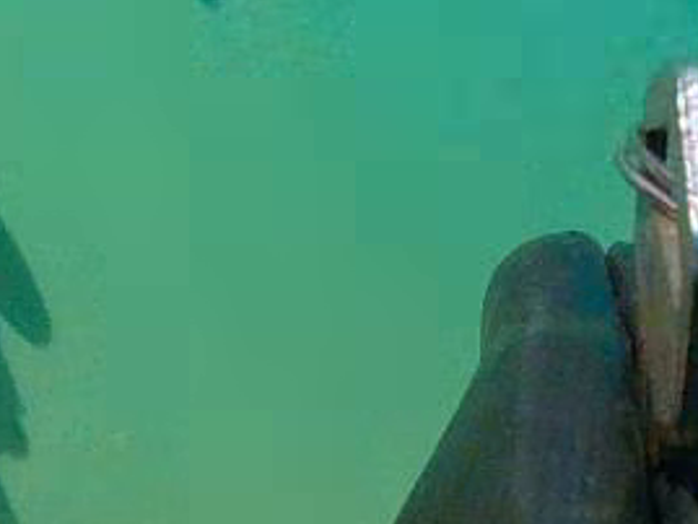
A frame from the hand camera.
Depth to the spot at (333, 369), please.
a: 12.0 inches
b: 18.5 inches
c: 28.5 inches
a
What's the range from the camera to the spot at (683, 483)?
a: 1.4 inches
b: 2.5 inches
b
Let me know whether the spot at (50, 442) is farther from the camera than 7 inches.
a: Yes
b: No
a
